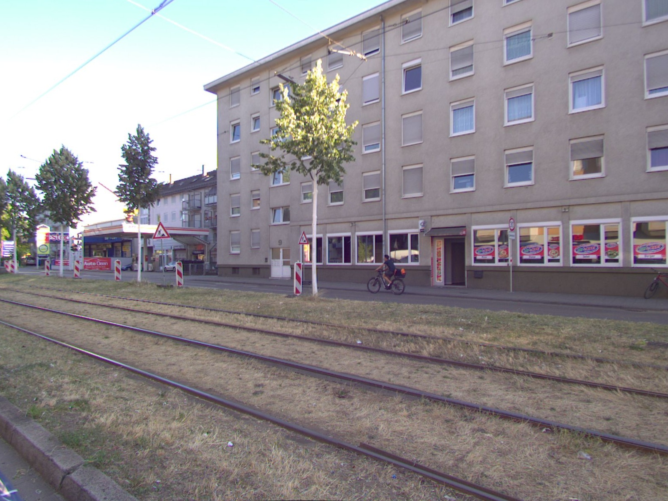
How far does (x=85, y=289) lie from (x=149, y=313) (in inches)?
440

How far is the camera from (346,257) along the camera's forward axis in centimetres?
2997

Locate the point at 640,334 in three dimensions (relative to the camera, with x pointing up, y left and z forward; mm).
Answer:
(-1373, -5138, 7384)

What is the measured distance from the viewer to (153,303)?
13.3 m

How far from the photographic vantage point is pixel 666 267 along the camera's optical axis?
1607 centimetres

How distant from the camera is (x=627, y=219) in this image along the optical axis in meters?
16.8

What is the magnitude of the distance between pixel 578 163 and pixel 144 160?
66.5ft

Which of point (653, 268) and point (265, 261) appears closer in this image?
point (653, 268)

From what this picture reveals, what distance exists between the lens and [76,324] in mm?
8804

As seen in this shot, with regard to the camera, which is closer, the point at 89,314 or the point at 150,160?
the point at 89,314

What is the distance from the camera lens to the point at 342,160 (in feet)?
40.4

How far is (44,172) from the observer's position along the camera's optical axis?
24423mm

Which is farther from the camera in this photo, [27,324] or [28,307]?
[28,307]

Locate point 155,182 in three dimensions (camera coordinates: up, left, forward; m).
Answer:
(3.12, 8.37, 19.01)

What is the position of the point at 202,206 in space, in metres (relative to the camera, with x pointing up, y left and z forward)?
(6.08, 18.91, 58.54)

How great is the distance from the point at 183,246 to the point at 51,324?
5372cm

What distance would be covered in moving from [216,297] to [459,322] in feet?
29.5

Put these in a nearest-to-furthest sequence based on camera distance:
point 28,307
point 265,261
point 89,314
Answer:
point 89,314
point 28,307
point 265,261

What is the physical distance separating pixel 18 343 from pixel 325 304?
24.6 ft

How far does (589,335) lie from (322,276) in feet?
62.1

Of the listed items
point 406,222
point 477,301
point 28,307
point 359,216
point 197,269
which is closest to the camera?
point 28,307

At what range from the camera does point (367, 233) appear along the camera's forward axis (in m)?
23.8

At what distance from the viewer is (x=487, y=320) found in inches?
347
